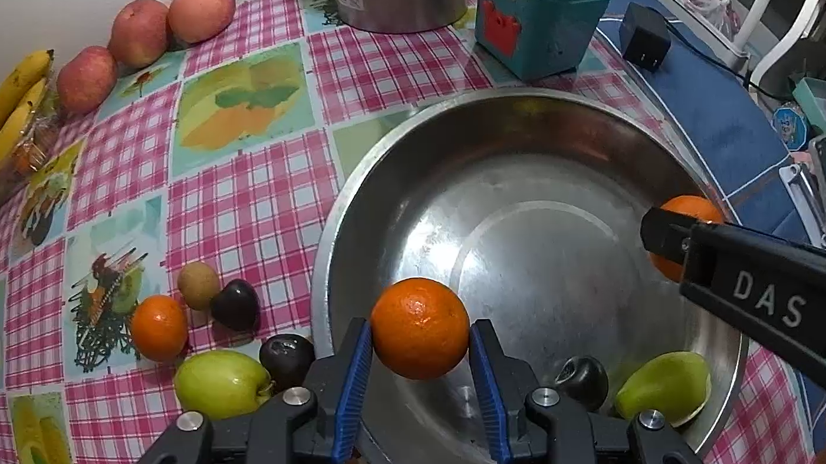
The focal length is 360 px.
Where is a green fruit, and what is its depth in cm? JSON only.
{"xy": [218, 383], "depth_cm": 13.1}
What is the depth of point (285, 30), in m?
0.290
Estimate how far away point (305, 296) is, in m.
0.184
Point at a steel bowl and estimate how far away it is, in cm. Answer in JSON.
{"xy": [516, 196], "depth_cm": 20.7}
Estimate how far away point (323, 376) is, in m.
0.088
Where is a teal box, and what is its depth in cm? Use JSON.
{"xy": [535, 16], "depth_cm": 19.5}
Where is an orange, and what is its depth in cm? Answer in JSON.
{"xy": [417, 318], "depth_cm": 11.4}
